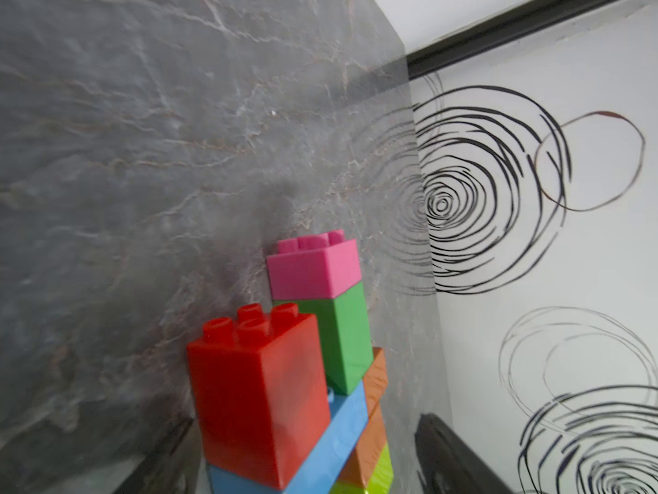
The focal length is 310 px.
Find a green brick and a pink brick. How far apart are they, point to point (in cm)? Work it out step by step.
Green brick: at (343, 318), depth ~ 12.2 cm
Pink brick: at (316, 263), depth ~ 11.9 cm
Difference across the image ~ 2.3 cm
Depth difference = 12.2 - 11.9 = 0.3 cm
Distance = sqrt(difference across the image**2 + depth difference**2) = sqrt(2.3**2 + 0.3**2) = 2.3 cm
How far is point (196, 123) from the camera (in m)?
0.105
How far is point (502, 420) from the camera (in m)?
0.545
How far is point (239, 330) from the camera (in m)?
0.087
